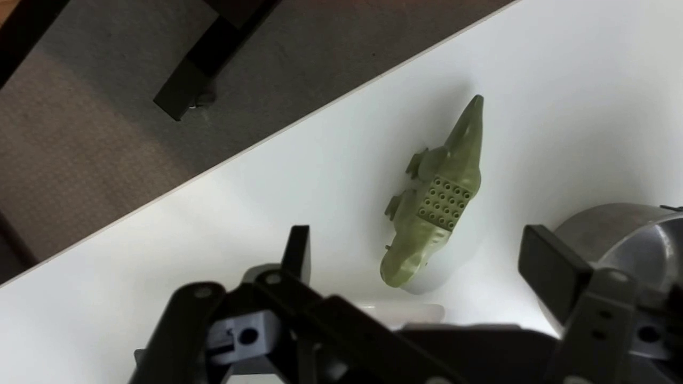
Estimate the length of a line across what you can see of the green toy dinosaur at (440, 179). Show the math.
True span ~ 15.0 cm
Opposite edges: (381, 277), (482, 113)
Apparent span = sqrt((482 - 381)**2 + (277 - 113)**2) = 193 px
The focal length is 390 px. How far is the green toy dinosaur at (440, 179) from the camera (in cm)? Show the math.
Distance = focal length * true span / apparent span = 390 * 15.0 / 193 = 30.3 cm
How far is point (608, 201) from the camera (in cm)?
34.5
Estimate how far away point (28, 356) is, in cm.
35.7
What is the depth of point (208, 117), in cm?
102.8
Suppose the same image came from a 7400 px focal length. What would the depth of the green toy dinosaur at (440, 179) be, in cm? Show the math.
Distance = focal length * true span / apparent span = 7400 * 15.0 / 193 = 575.1 cm
